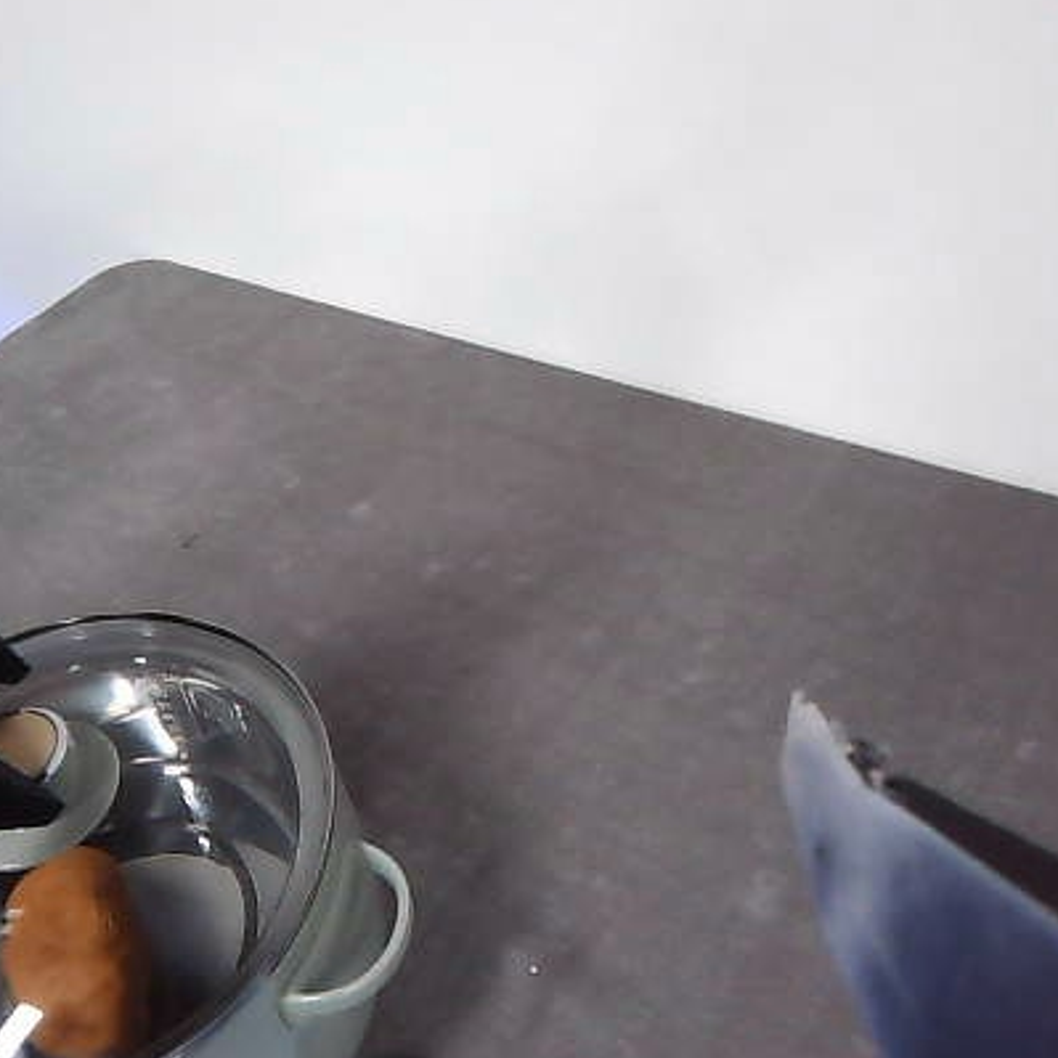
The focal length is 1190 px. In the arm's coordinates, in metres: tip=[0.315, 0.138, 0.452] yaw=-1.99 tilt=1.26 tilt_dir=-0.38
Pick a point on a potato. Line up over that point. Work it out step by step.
Potato: at (75, 947)
Spot straight below the gripper: below the image
Error right in the image ≈ -0.136 m
Error up in the image ≈ 0.151 m
Image right, in the arm's axes = (cos(yaw), sin(yaw)) = (cos(-1.99), sin(-1.99)) = (-0.407, -0.913)
Image up, in the arm's axes = (-sin(yaw), cos(yaw)) = (0.913, -0.407)
Move = error right × image right + error up × image up = -0.136 × (-0.407, -0.913) + 0.151 × (0.913, -0.407) = (0.193, 0.063) m
Goal = tip + move = (0.315, 0.138) + (0.193, 0.063) = (0.508, 0.201) m
Distance to move = √(0.193² + 0.063²) = 0.203 m
Lined up to begin with (within 0.02 m)? 0.203 ≥ 0.02, so no
